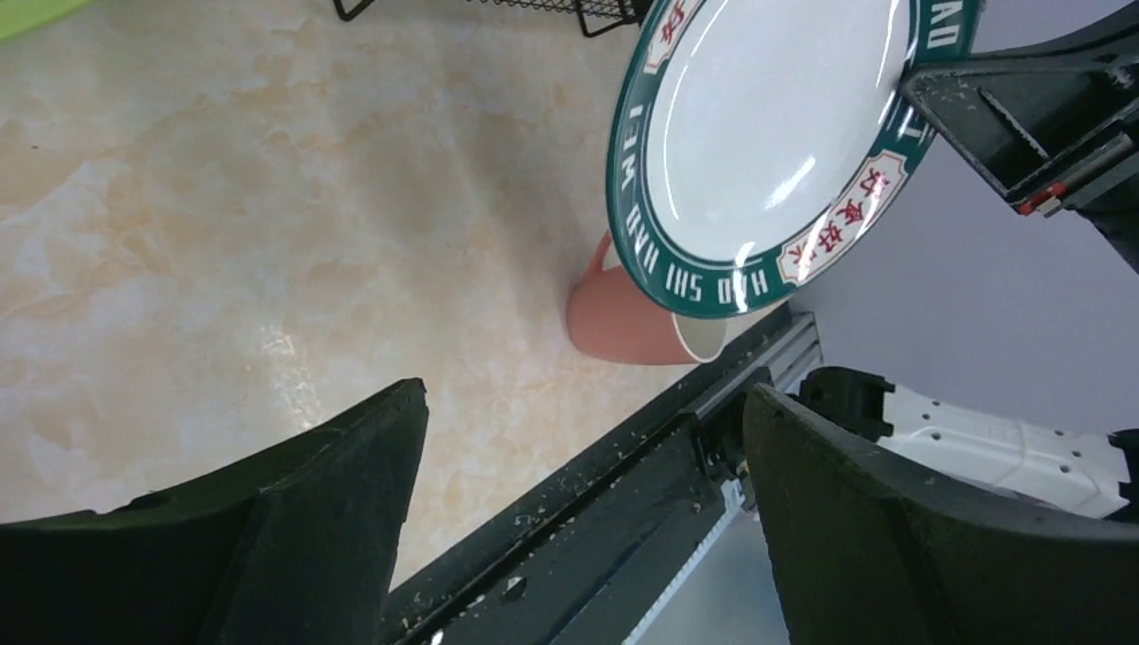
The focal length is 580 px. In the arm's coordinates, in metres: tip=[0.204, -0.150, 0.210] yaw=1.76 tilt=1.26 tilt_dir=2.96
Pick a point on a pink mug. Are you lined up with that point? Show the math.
Pink mug: pixel (622, 328)
Spot straight below the gripper: (271, 421)
Gap right in the image ≈ 0.208 m
Gap up in the image ≈ 0.072 m
Image right, in the arm's axes = (cos(yaw), sin(yaw)) = (cos(1.76), sin(1.76)) = (-0.188, 0.982)
Image up, in the arm's axes = (-sin(yaw), cos(yaw)) = (-0.982, -0.188)
Move = gap right * image right + gap up * image up = 0.208 * (-0.188, 0.982) + 0.072 * (-0.982, -0.188) = (-0.110, 0.191) m
New position = tip + move = (0.204, -0.150) + (-0.110, 0.191) = (0.094, 0.041) m
Distance to move = sqrt((-0.110)^2 + 0.191^2) = 0.220 m
Lined up (within 0.02 m)? 0.220 >= 0.02, so no
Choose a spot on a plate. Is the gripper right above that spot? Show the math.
Plate: pixel (768, 137)
Spot straight below the gripper: (271, 421)
Gap right in the image ≈ 0.130 m
Gap up in the image ≈ 0.130 m
Image right, in the arm's axes = (cos(yaw), sin(yaw)) = (cos(1.76), sin(1.76)) = (-0.188, 0.982)
Image up, in the arm's axes = (-sin(yaw), cos(yaw)) = (-0.982, -0.188)
Move = gap right * image right + gap up * image up = 0.130 * (-0.188, 0.982) + 0.130 * (-0.982, -0.188) = (-0.152, 0.103) m
New position = tip + move = (0.204, -0.150) + (-0.152, 0.103) = (0.052, -0.047) m
Distance to move = sqrt((-0.152)^2 + 0.103^2) = 0.184 m
Lined up (within 0.02 m)? 0.184 >= 0.02, so no
